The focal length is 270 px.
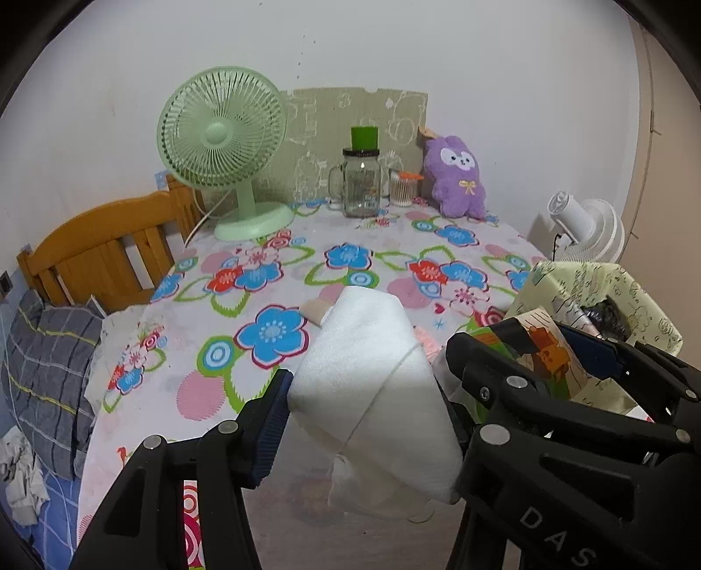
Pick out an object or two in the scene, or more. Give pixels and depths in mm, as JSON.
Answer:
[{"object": "folded white cloth", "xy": [373, 394], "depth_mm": 84}, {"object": "flowered tablecloth", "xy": [280, 307], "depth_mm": 322}, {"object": "tissue pack", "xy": [539, 350], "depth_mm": 108}]

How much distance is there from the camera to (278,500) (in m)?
0.155

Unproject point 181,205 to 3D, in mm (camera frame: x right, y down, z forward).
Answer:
(-413, -240, 519)

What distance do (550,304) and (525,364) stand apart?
0.129 metres

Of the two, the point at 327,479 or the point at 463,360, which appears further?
the point at 327,479

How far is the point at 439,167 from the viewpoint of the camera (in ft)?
1.720

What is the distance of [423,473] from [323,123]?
648 mm

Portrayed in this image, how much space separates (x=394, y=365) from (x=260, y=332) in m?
0.230

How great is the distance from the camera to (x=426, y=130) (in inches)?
21.03

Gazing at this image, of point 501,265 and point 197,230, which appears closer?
point 501,265

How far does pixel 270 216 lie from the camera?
0.499 metres

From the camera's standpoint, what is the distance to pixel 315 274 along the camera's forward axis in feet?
1.225

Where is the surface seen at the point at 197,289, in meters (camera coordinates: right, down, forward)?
(-0.231, -0.024, 0.354)

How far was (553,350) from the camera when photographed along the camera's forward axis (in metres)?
0.107

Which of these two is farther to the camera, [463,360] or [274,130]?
[274,130]

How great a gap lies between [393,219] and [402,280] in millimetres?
224

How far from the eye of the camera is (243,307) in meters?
0.321

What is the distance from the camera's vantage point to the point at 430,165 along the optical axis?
1.770ft
